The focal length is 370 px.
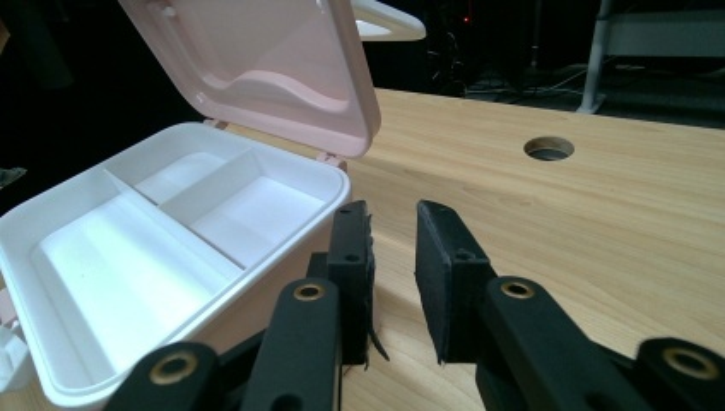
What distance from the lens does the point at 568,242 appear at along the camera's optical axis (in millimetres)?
301

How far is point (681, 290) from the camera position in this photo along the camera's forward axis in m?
0.250

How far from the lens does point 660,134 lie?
0.380 metres

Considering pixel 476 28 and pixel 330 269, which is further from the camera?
pixel 476 28

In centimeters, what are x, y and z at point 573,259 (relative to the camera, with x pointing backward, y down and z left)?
(-28.8, 4.2, -16.5)

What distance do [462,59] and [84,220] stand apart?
6.525ft

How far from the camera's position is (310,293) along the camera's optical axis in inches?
2.84

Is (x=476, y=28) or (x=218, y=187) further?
(x=476, y=28)

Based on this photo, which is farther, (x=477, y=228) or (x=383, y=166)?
(x=383, y=166)

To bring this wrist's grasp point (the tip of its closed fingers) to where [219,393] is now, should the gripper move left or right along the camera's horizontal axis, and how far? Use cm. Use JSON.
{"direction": "left", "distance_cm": 3.1}

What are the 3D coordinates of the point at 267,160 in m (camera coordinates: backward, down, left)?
(-0.259, -0.031, 0.065)

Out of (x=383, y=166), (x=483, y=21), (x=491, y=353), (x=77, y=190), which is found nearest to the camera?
(x=491, y=353)

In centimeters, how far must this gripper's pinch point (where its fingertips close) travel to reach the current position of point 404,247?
22.7

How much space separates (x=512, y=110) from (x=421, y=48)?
133.3 centimetres

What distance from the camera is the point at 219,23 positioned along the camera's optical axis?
24.3cm

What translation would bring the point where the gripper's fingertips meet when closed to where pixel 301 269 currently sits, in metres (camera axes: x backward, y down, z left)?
(-0.074, 0.026, 0.039)

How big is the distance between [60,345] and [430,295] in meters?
0.175

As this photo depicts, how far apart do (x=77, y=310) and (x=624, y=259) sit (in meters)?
0.363

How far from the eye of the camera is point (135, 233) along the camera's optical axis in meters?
0.255

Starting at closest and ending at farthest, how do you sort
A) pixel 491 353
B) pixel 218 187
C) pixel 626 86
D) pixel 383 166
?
pixel 491 353 → pixel 218 187 → pixel 383 166 → pixel 626 86

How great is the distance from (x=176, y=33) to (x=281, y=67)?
11.3 centimetres

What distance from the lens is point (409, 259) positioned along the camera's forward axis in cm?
32.4

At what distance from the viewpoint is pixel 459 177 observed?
0.397m

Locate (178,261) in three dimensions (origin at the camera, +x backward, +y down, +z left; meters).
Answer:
(-0.222, 0.033, 0.110)

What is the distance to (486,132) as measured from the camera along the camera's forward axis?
452mm

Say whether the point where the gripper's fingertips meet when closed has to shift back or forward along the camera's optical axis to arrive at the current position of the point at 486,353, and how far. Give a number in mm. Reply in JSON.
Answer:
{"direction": "back", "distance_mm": 39}

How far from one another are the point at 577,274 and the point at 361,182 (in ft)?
0.769
